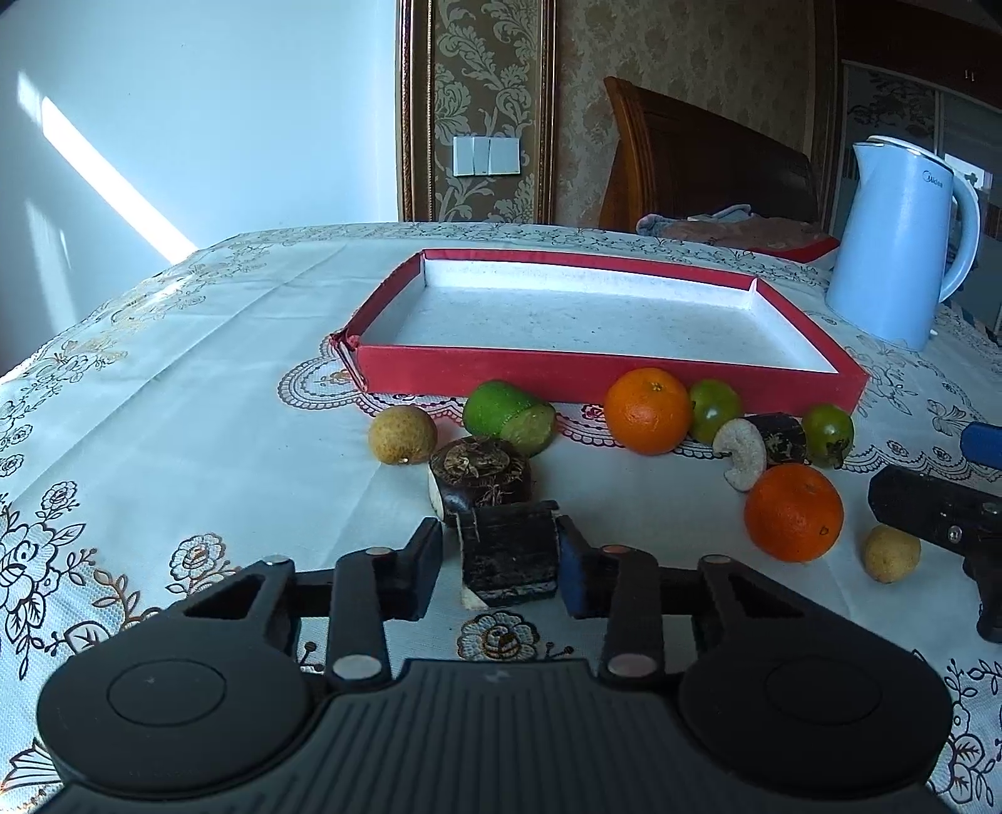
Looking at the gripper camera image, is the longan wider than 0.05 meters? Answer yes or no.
no
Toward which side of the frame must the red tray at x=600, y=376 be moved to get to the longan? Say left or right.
left
